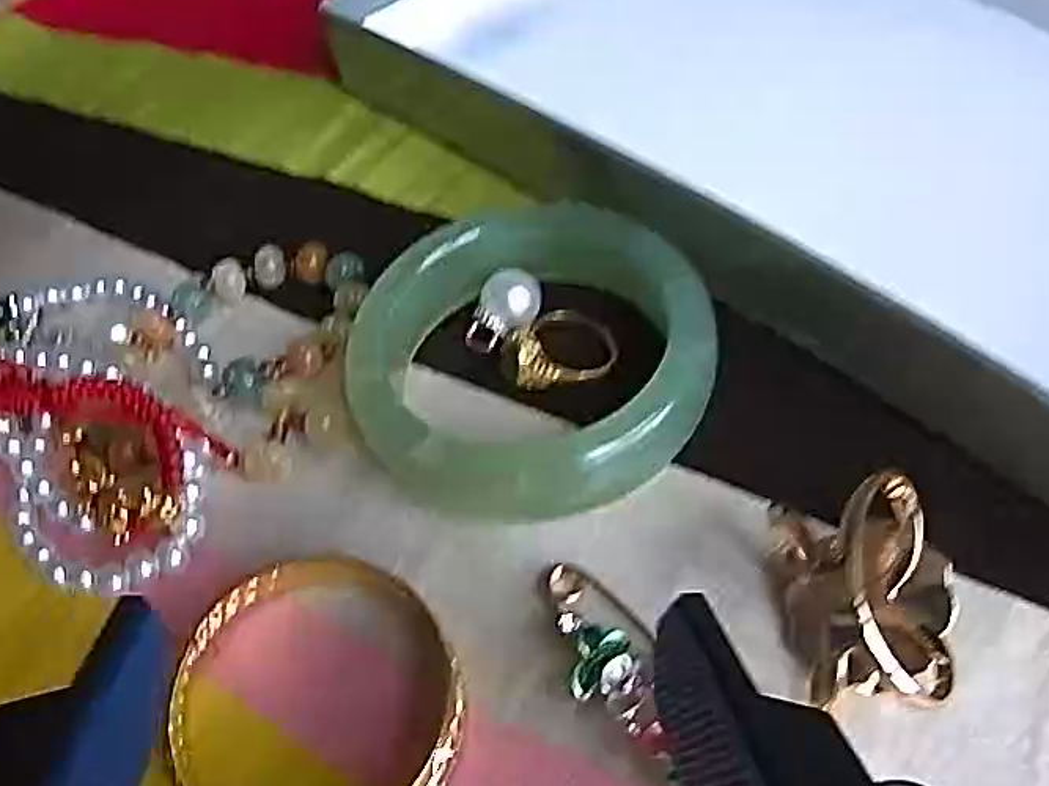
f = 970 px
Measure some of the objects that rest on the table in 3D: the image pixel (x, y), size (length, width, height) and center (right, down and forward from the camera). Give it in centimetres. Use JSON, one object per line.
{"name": "green jade bangle", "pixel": [610, 458], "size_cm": [7.5, 7.5, 1.8], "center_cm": [0.1, -0.5, 20.3]}

